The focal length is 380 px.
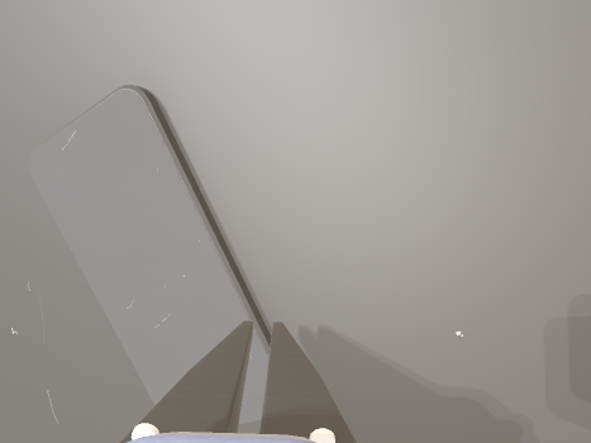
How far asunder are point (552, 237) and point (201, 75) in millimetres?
142

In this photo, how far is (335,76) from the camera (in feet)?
0.462

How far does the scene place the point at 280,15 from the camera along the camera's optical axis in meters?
0.142

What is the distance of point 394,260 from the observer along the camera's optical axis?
14.8 cm

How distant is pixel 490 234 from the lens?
0.446ft

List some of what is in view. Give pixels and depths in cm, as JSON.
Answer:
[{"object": "phone", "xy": [148, 242], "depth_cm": 16.9}]

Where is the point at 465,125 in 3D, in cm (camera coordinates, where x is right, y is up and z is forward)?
(5.8, 3.2, 13.2)

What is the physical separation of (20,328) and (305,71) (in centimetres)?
21.4

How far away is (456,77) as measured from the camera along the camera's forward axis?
130 mm

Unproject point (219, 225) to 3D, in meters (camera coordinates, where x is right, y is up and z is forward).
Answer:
(-0.033, -0.002, 0.167)

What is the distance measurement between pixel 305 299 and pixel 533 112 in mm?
106

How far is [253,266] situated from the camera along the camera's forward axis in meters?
0.166

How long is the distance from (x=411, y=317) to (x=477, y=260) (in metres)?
0.033

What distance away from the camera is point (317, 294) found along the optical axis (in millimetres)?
160

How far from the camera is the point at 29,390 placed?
0.228m
